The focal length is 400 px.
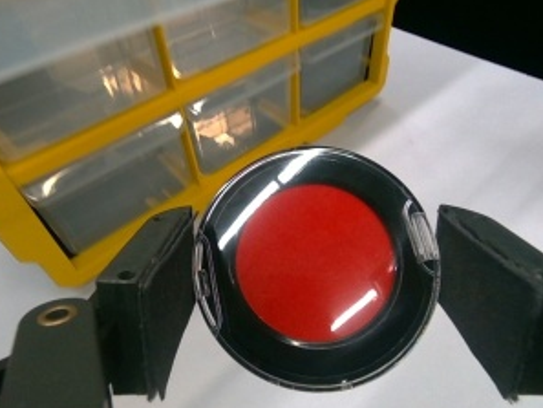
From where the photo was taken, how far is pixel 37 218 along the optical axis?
0.25m

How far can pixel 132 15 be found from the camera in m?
0.14

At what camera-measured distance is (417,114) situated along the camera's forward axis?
1.479ft

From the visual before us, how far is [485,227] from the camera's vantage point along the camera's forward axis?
0.08 meters

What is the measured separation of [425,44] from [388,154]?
0.25m

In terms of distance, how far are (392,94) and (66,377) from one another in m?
0.49

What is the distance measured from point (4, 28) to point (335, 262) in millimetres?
121

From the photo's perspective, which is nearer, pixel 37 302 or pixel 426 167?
pixel 37 302

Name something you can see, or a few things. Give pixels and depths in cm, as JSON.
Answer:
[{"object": "round disc", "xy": [317, 266], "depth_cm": 8.2}]

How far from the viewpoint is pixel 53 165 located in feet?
0.81

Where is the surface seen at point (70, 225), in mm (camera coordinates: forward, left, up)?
(287, 146, -16)

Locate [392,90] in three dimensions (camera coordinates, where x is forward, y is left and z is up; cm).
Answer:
(48.5, -14.8, 13.9)

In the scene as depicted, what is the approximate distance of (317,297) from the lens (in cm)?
8.1

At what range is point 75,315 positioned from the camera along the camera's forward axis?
63mm

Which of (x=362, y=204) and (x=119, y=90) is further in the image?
(x=119, y=90)

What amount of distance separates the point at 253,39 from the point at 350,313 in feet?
0.92

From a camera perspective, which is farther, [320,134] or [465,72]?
[465,72]

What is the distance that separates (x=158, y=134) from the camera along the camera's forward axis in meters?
0.28
